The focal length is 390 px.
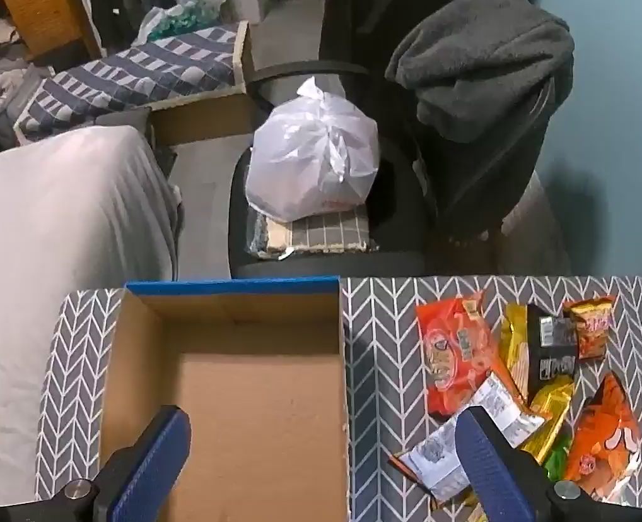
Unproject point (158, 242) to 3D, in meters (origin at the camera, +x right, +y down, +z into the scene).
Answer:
(-0.544, -0.073, 1.221)

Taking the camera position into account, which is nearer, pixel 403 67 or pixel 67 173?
pixel 403 67

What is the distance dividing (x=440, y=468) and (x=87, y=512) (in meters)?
0.340

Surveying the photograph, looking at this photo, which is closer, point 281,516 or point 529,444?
point 529,444

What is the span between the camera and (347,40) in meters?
0.937

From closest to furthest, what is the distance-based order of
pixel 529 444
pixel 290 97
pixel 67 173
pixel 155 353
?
1. pixel 529 444
2. pixel 155 353
3. pixel 67 173
4. pixel 290 97

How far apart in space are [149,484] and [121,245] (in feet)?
3.503

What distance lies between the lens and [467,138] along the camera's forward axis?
0.538 metres

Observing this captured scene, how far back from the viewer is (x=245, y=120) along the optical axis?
61.67 inches

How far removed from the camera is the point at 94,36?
1.641m

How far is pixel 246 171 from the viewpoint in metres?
0.861

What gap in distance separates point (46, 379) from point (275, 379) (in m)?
0.330

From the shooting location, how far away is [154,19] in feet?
5.117

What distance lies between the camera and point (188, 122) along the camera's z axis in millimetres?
1515

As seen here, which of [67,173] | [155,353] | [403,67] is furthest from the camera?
[67,173]

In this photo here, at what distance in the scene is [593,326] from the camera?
37.2 cm

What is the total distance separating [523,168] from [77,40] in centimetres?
230.0

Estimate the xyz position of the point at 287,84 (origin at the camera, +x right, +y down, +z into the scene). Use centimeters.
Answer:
(-16.6, -89.0, 179.7)

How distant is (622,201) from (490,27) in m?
0.418

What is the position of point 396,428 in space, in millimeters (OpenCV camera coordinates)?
(83, 179, 383)

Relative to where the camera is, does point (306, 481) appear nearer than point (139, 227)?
Yes

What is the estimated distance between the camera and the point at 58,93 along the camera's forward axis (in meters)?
1.415

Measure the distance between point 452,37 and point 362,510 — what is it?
64.1 cm
